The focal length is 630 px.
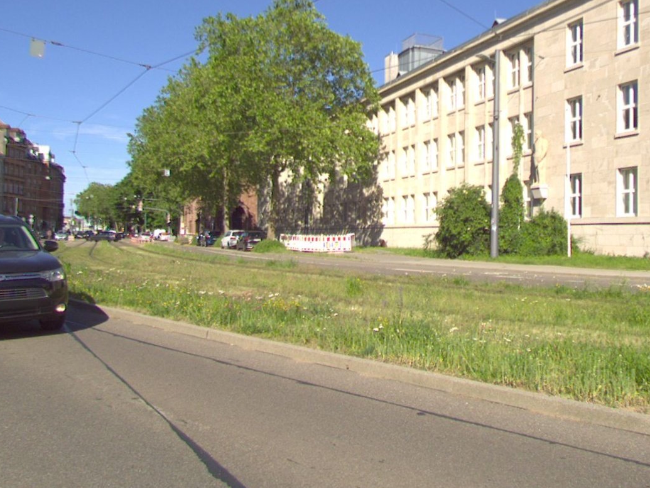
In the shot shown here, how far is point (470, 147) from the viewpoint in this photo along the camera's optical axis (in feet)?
121

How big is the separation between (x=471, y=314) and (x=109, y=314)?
5.97 metres

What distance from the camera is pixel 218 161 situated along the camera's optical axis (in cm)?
5326

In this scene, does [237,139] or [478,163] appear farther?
[237,139]

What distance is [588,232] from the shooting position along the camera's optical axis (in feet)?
89.2

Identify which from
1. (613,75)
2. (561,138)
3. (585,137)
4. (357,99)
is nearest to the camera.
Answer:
(613,75)

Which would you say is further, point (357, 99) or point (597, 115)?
point (357, 99)

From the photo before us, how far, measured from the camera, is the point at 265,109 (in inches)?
1478

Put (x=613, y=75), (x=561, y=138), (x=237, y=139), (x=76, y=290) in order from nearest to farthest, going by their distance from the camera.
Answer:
(x=76, y=290) < (x=613, y=75) < (x=561, y=138) < (x=237, y=139)

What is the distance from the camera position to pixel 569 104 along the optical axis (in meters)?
28.6

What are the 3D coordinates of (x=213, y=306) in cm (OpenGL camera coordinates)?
(-167, -91, -973)

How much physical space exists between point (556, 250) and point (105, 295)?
757 inches

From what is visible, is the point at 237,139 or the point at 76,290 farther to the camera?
the point at 237,139

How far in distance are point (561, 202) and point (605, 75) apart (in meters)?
5.99

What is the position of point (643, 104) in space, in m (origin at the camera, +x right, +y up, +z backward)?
(12.94, 5.51, -24.25)

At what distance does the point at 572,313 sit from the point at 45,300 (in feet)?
25.7

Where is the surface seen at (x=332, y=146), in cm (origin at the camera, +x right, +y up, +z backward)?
(55, 604, -3987)

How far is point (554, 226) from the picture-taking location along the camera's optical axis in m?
26.7

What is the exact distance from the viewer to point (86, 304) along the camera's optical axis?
11.6m

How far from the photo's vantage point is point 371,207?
5161 cm

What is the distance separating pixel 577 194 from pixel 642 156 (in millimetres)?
4137

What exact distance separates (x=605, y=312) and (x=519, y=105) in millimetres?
25255

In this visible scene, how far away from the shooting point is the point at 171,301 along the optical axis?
10.5m
